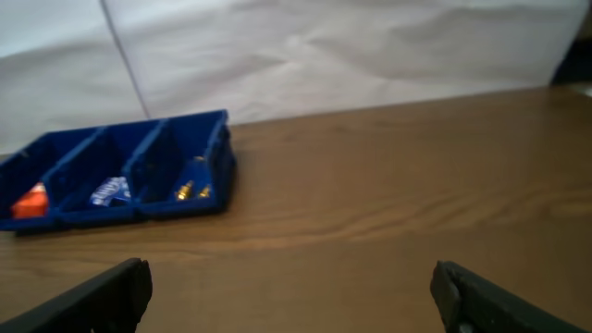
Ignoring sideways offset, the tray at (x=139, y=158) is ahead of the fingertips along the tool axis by 25.3 centimeters.
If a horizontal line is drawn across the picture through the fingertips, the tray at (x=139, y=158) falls above it.
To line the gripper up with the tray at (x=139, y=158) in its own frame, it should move 19.4 centimeters to the left and 8.9 centimeters down.
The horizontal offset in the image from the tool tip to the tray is 19.4 centimeters to the left.
